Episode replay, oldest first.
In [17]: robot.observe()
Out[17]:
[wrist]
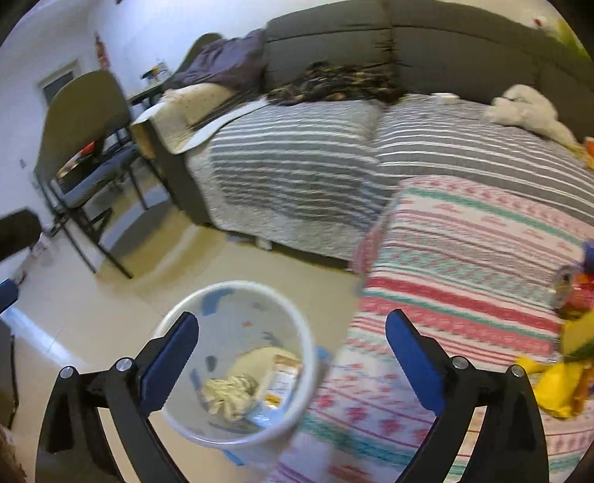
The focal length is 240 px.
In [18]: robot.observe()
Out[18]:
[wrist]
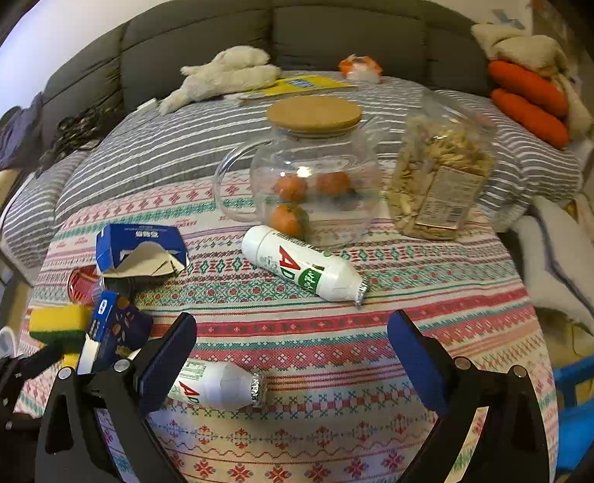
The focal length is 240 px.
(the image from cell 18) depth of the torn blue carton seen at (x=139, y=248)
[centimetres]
about 20.7 centimetres
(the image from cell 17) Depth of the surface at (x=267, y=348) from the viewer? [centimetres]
about 35.5 centimetres
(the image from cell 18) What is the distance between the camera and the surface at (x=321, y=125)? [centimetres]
about 16.5 centimetres
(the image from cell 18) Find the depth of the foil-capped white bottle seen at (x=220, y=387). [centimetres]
about 12.6 centimetres
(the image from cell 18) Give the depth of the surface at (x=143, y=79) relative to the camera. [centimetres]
about 56.0 centimetres
